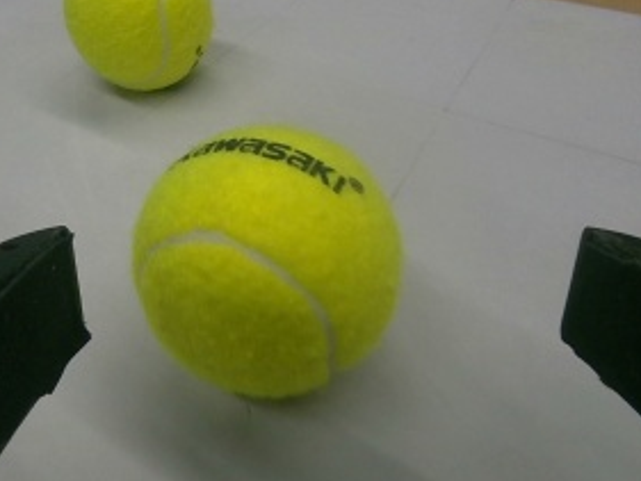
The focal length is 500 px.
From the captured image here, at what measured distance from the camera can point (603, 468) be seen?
0.13 m

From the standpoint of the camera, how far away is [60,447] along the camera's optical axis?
0.409 ft

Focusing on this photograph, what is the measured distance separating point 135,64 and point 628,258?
19.4 centimetres

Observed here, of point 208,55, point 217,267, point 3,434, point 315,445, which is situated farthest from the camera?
point 208,55

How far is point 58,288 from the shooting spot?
7.6 centimetres

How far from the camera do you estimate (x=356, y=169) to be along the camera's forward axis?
11.2 centimetres

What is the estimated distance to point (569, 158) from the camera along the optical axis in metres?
0.21

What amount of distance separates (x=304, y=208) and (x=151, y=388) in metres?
0.08

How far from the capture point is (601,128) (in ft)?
0.75

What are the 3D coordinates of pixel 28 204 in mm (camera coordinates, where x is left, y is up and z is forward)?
(112, 14, 181)

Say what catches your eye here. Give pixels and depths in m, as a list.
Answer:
- yellow felt tennis ball (268, 263): 0.096 m

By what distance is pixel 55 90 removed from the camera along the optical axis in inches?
9.19

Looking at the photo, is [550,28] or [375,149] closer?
[375,149]

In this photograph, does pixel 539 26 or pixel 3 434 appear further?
pixel 539 26

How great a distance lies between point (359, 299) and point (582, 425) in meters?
0.08

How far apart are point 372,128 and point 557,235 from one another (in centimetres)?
8.7

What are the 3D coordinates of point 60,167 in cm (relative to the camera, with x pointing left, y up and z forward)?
(10.8, 3.0, 19.7)

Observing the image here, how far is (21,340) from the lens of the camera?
67 mm
